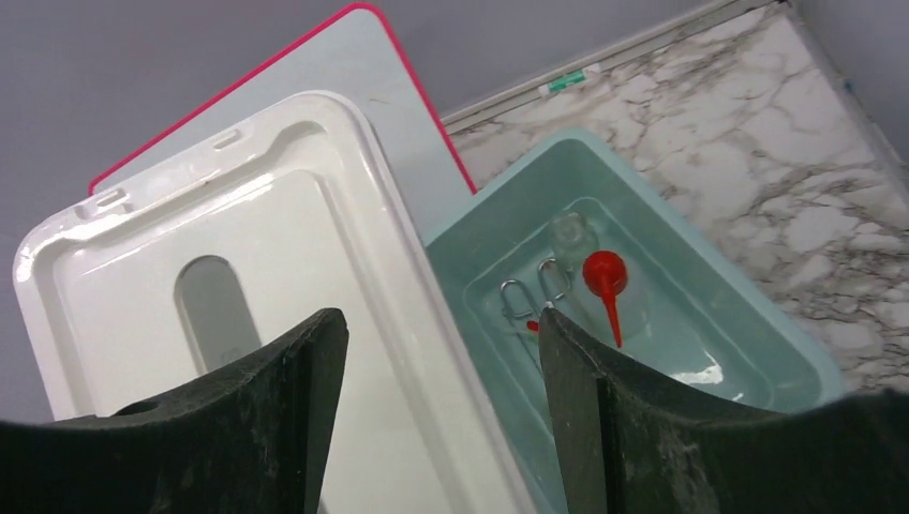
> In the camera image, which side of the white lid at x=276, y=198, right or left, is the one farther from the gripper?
left
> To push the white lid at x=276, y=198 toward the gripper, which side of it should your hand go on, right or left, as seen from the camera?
left
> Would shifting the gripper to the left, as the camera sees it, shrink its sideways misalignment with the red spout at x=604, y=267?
no
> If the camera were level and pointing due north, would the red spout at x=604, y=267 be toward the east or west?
east
